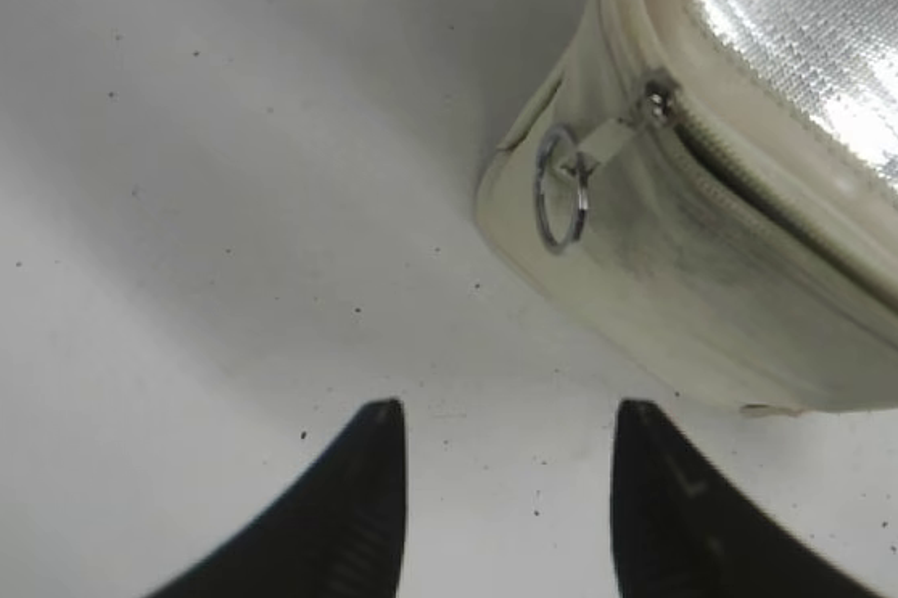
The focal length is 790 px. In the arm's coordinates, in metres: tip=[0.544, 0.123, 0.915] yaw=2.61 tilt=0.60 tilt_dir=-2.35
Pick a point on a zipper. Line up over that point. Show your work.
Zipper: pixel (736, 167)
Where the gripper would land: (426, 445)
Error right in the image ≈ 0.045 m
Error up in the image ≈ 0.056 m
Image right, in the arm's axes = (cos(yaw), sin(yaw)) = (cos(2.61), sin(2.61)) = (-0.862, 0.507)
Image up, in the arm's axes = (-sin(yaw), cos(yaw)) = (-0.507, -0.862)
Move = error right × image right + error up × image up = 0.045 × (-0.862, 0.507) + 0.056 × (-0.507, -0.862) = (-0.067, -0.025) m
New position = tip + move = (0.544, 0.123) + (-0.067, -0.025) = (0.477, 0.098) m
Length of the move = √((-0.067)² + (-0.025)²) = 0.072 m
Lined up already (within 0.02 m)? 0.072 ≥ 0.02, so no
